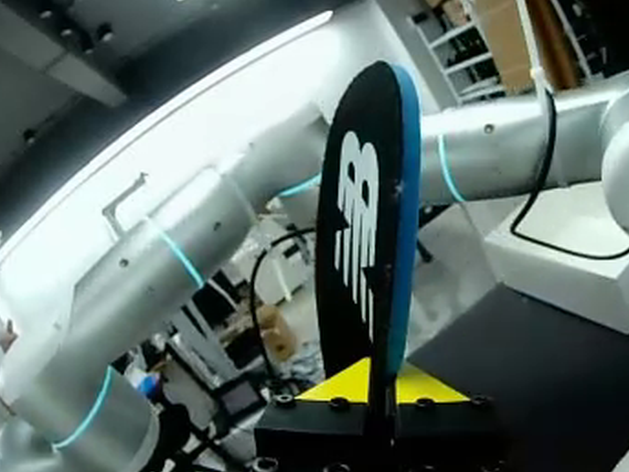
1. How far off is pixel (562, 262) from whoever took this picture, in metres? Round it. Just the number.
0.6
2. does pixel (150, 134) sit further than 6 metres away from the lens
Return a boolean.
false
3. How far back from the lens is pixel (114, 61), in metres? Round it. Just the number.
3.8
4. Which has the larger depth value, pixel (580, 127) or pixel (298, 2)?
pixel (298, 2)
